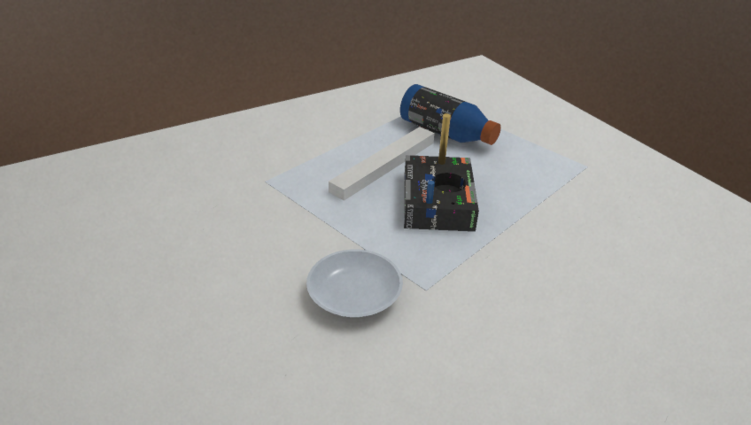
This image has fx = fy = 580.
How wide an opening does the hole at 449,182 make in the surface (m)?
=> 0.040
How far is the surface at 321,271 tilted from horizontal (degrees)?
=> 44
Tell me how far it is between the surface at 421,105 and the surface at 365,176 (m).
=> 0.158
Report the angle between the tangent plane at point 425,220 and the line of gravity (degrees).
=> 0
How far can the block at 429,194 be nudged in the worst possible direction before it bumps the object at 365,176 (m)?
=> 0.019
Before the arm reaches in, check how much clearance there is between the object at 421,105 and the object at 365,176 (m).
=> 0.009
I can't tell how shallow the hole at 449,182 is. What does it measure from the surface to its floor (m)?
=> 0.017
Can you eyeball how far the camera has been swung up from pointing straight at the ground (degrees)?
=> 53
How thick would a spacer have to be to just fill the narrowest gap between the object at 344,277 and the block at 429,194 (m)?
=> 0.067
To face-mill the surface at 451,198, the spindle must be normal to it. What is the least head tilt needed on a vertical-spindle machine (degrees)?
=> 1
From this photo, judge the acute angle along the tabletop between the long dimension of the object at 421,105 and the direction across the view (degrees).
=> 39
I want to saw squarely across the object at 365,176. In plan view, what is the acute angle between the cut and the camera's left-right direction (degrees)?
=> 39
